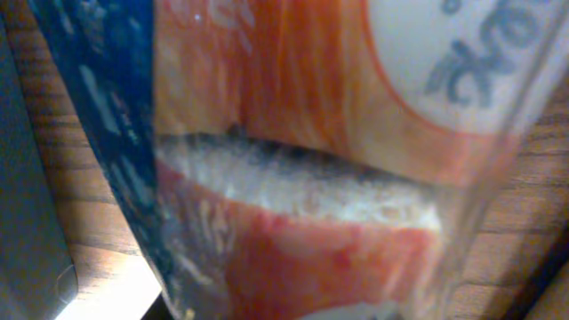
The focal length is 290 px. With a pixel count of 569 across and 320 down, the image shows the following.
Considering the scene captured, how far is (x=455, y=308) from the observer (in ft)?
0.399

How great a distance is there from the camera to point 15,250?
0.122 meters

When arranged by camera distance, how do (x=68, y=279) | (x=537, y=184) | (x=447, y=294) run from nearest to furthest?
(x=537, y=184), (x=447, y=294), (x=68, y=279)

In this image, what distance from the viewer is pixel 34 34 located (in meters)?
0.104

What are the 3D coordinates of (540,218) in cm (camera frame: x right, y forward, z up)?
(9.1, 10.0, -2.1)

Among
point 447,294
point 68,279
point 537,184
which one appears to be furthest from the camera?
point 68,279

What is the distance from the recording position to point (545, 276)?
10.8 cm

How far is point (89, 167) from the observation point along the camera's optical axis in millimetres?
125

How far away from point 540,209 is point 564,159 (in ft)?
0.062

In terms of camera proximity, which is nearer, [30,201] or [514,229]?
[514,229]

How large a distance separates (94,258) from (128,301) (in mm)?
32

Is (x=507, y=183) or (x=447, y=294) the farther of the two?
(x=447, y=294)

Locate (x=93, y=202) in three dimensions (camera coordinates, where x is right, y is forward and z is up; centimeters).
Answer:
(-8.7, 13.3, -2.0)

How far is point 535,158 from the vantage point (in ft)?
0.304

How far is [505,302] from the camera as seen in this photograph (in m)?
0.116

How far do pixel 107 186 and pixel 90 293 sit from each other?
78 mm

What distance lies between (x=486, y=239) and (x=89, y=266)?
0.611 ft

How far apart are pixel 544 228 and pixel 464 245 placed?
0.026 m

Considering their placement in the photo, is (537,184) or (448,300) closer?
(537,184)

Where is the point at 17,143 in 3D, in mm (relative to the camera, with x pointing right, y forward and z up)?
(-107, 116, 6)

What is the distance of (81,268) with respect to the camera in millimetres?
153

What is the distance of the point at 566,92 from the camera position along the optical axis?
8.3cm

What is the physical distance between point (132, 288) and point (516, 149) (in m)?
0.182
